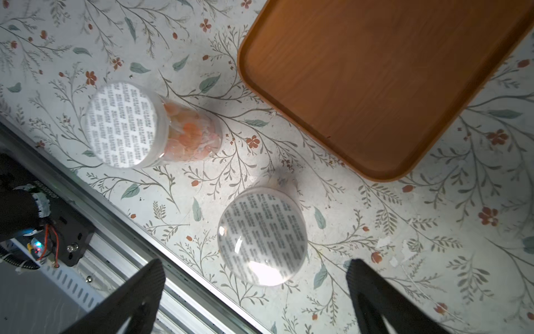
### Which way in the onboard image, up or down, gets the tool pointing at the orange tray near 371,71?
up

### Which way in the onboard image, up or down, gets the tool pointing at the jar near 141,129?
up

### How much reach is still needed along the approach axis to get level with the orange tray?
around 15.8 centimeters

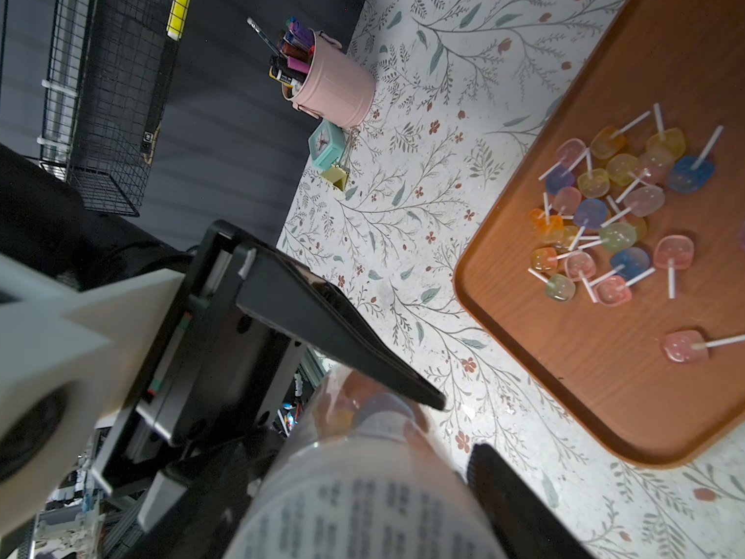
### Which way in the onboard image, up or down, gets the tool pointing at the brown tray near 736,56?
up

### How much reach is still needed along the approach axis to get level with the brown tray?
around 19.8 centimeters

